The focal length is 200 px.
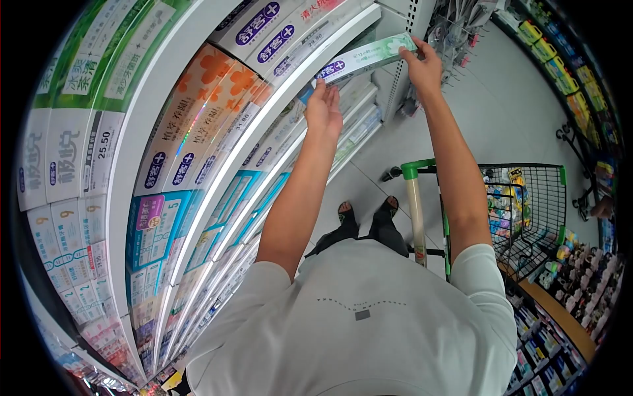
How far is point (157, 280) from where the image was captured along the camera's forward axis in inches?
15.50

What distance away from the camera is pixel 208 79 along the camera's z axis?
7.18 inches

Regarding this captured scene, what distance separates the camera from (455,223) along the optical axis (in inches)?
11.20

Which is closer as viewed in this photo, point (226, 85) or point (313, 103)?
point (226, 85)

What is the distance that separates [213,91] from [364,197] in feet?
3.811

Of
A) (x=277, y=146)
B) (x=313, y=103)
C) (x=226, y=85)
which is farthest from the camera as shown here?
(x=277, y=146)

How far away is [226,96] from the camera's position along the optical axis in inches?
9.01

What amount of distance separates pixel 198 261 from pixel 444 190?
2.389ft

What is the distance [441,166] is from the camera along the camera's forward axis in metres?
0.299

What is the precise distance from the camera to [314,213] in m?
0.345

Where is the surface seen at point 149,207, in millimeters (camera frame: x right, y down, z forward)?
(-293, 0, 245)

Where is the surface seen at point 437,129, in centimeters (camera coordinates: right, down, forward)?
(19.1, -13.0, 28.3)

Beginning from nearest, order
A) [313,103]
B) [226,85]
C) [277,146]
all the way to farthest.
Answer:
[226,85], [313,103], [277,146]

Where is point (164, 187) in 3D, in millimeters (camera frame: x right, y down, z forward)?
(-259, -32, 252)

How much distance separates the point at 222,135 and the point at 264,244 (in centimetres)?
19.6

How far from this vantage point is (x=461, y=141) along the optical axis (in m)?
0.263

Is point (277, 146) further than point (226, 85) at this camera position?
Yes

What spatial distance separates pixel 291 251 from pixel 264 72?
288 mm

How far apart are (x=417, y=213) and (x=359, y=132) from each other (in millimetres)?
719

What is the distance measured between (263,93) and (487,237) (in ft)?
1.409

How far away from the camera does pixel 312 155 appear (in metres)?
0.331

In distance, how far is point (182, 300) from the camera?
690 mm
